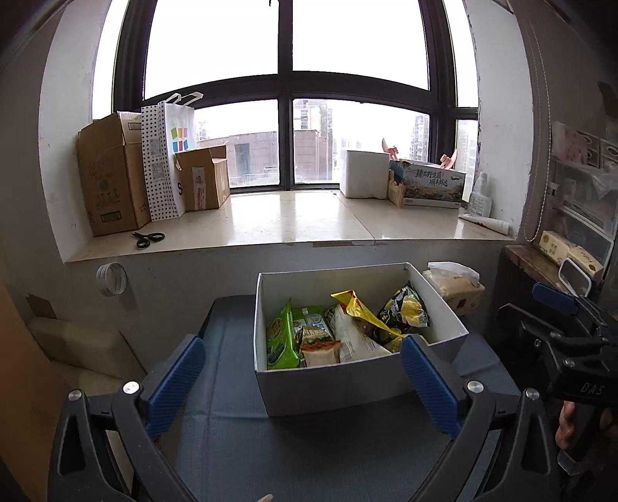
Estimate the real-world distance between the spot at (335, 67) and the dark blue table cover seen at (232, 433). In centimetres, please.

119.4 cm

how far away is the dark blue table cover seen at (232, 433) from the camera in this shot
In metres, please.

0.265 m

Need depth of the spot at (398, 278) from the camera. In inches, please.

17.5 in

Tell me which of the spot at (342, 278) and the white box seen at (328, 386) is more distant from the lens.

The spot at (342, 278)

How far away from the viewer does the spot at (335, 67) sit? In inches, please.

28.7 in

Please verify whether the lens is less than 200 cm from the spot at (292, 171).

Yes

